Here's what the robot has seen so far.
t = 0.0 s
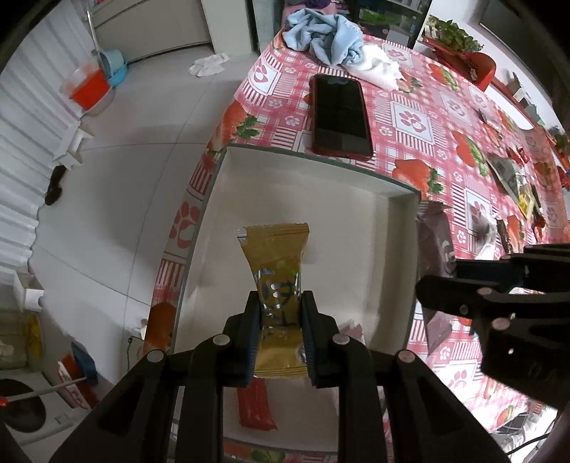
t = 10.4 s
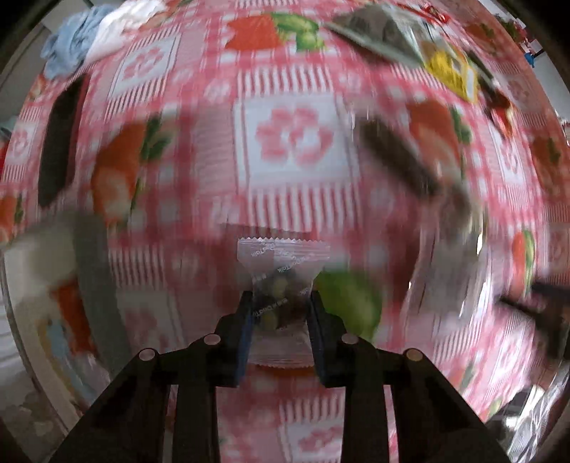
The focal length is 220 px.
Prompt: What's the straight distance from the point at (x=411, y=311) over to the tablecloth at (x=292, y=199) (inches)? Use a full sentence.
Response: A string stretched from the point at (x=411, y=311) to the tablecloth at (x=292, y=199) would measure 4.4 inches.

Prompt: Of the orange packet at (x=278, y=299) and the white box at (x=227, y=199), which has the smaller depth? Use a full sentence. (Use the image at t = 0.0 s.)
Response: Of the orange packet at (x=278, y=299) and the white box at (x=227, y=199), the lower depth value goes to the orange packet.

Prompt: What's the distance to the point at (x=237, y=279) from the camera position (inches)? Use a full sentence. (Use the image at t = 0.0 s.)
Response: Relative to the camera, the point at (x=237, y=279) sits at a depth of 8.2 inches.

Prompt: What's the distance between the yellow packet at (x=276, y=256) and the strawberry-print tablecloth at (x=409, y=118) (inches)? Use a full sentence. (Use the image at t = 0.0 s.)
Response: The 3D distance between the yellow packet at (x=276, y=256) and the strawberry-print tablecloth at (x=409, y=118) comes to 12.7 inches.

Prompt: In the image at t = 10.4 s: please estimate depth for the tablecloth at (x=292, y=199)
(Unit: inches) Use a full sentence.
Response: The tablecloth at (x=292, y=199) is at a depth of 5.0 inches.

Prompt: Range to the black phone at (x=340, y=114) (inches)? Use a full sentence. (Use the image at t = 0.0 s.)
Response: The photo places the black phone at (x=340, y=114) at a depth of 9.8 inches.

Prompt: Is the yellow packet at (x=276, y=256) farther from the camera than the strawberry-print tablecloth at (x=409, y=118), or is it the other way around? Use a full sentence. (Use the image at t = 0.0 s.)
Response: Of the yellow packet at (x=276, y=256) and the strawberry-print tablecloth at (x=409, y=118), the more distant from the viewpoint is the strawberry-print tablecloth.

